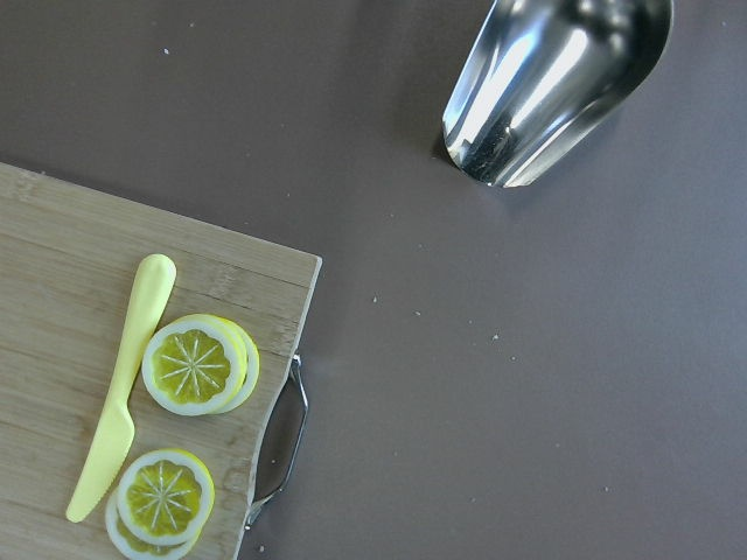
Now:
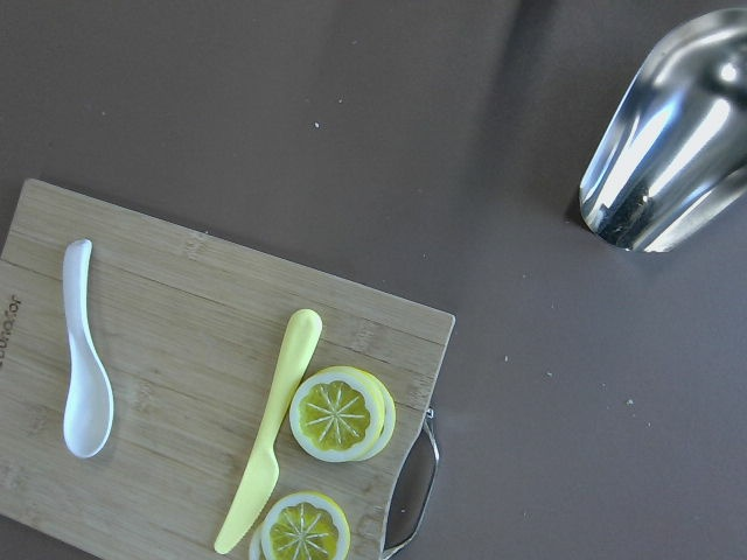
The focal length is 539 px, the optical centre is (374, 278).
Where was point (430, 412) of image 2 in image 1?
[296, 358]
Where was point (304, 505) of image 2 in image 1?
[163, 463]
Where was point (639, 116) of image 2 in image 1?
[498, 45]
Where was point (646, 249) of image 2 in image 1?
[509, 183]
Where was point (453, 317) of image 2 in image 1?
[319, 259]
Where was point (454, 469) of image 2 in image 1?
[325, 415]
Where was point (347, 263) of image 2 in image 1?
[205, 204]
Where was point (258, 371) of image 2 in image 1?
[107, 324]
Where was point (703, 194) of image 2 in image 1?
[561, 126]
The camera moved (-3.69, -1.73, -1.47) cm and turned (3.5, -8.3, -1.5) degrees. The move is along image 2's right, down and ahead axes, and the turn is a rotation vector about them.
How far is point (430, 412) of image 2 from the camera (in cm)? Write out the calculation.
Match in image 1: (296, 358)
Lens distortion: small
Corrected for the turn = (296, 358) rotated by (-3.5, 8.3, 1.5) degrees = (372, 390)
Disparity in x = 372 - 430 = -58 px
Pixels from centre = 372 - 374 = -2 px
Depth = (focal length * move right - pixels from centre * move ahead) / disparity = (539 * (-3.69) - (-2) * (-1.47)) / (-58) = (-1988.91 - 2.94) / (-58) = -1991.85 / (-58) = 34.3 cm
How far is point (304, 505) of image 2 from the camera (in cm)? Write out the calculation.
Match in image 1: (163, 463)
Lens distortion: small
Corrected for the turn = (163, 463) rotated by (-3.5, 8.3, 1.5) degrees = (240, 487)
Disparity in x = 240 - 304 = -64 px
Pixels from centre = 240 - 374 = -134 px
Depth = (focal length * move right - pixels from centre * move ahead) / disparity = (539 * (-3.69) - (-134) * (-1.47)) / (-64) = (-1988.91 - 196.98) / (-64) = -2185.89 / (-64) = 34.2 cm
